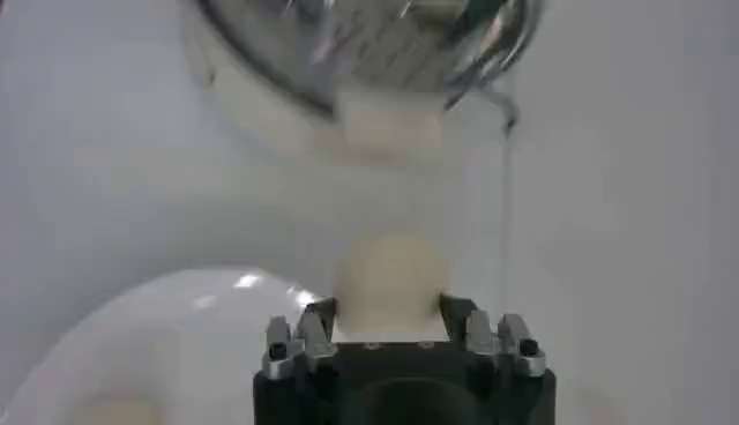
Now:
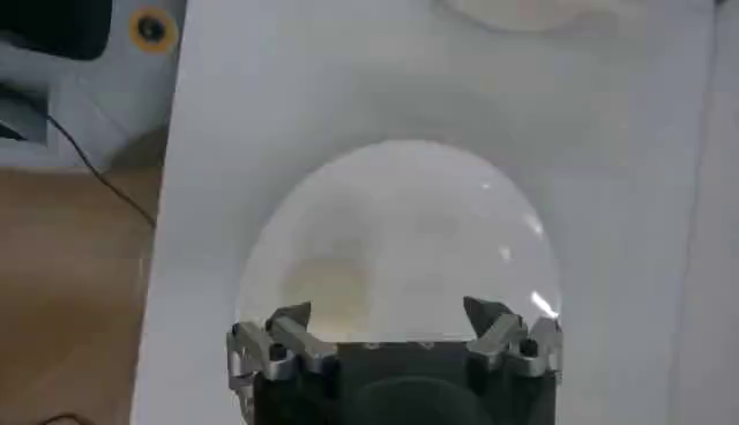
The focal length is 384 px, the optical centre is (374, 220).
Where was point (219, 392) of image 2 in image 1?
out of view
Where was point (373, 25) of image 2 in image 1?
[157, 185]
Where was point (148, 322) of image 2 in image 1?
out of view
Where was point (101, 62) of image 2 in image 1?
out of view
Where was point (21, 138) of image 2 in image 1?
out of view
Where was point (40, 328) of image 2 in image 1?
out of view
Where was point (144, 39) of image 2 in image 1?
out of view
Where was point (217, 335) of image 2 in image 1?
out of view
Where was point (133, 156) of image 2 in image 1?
out of view
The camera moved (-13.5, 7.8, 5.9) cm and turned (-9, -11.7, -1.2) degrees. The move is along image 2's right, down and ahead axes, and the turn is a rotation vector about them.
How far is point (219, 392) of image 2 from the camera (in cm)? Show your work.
In image 1: out of view, so can't triangulate
Depth by eye ≈ 32.3 cm
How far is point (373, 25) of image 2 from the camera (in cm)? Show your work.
In image 1: (157, 185)
Lens distortion: small
With the camera's turn undone = (157, 185) rotated by (9, 11.7, 1.2) degrees = (248, 125)
Parallax in x = 248 - 373 = -125 px
Pixels from centre = 248 - 374 = -126 px
Depth = (focal length · move right - pixels from centre · move ahead) / parallax = (384 · (-13.5) - (-126) · 5.9) / (-125) = (-5184 - (-743.4)) / (-125) = -4440.6 / (-125) = 35.5 cm
